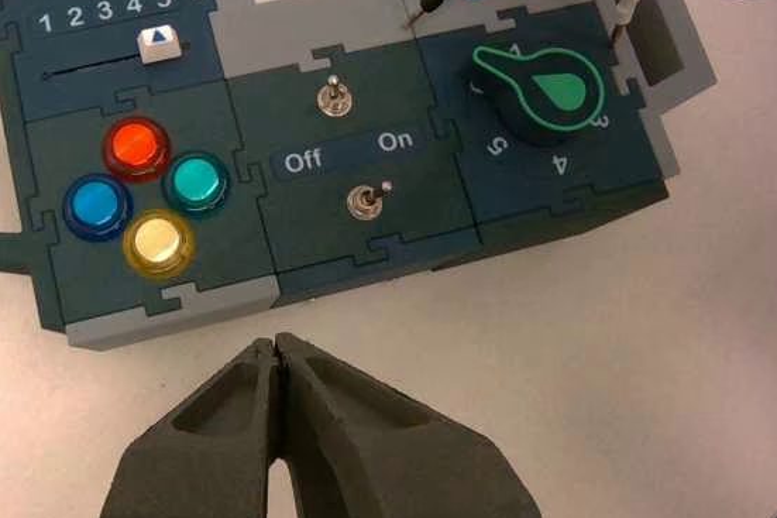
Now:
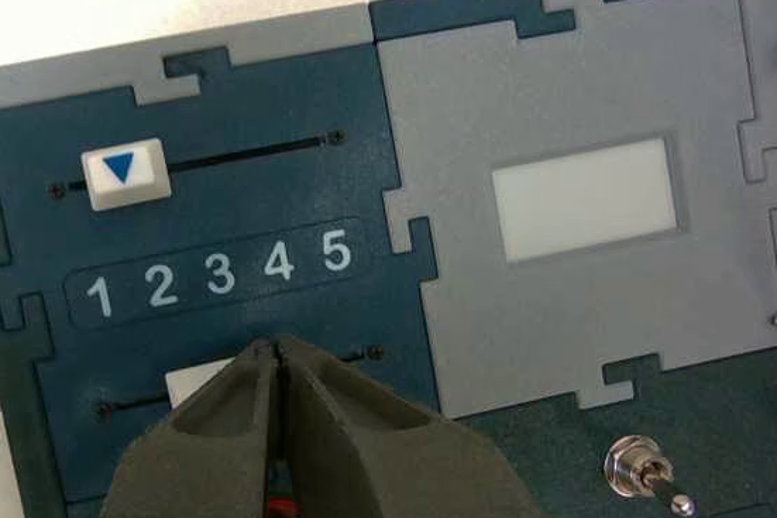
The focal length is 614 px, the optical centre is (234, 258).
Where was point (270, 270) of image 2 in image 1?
[130, 8]
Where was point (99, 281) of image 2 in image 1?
[45, 15]
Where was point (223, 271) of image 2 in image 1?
[106, 9]
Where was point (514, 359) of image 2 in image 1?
[261, 48]
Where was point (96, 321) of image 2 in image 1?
[43, 34]
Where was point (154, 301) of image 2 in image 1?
[72, 23]
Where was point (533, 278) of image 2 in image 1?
[269, 9]
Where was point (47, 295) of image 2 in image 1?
[19, 23]
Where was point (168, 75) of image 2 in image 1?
out of view
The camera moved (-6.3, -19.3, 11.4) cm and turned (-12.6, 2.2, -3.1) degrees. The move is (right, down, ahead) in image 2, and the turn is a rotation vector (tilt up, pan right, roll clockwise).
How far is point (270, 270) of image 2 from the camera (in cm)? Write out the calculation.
Same point in image 1: (130, 8)
Lens distortion: small
Corrected for the turn = (130, 8) rotated by (12.6, -2.2, 3.1) degrees = (110, -178)
Parallax in y = -178 − 270 = -448 px
Pixels from centre = -178 − 258 = -436 px
Depth = (focal length × move down − pixels from centre × move ahead) ÷ parallax = (614 × (-19.3) − (-436) × 11.4) ÷ (-448) = (-11850.2 − (-4970.4)) ÷ (-448) = -6879.8 ÷ (-448) = 15.4 cm
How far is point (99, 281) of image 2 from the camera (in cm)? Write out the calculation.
Same point in image 1: (45, 15)
Lens distortion: small
Corrected for the turn = (45, 15) rotated by (12.6, -2.2, 3.1) degrees = (12, -177)
Parallax in y = -177 − 281 = -458 px
Pixels from centre = -177 − 258 = -435 px
Depth = (focal length × move down − pixels from centre × move ahead) ÷ parallax = (614 × (-19.3) − (-435) × 11.4) ÷ (-458) = (-11850.2 − (-4959)) ÷ (-458) = -6891.2 ÷ (-458) = 15.0 cm
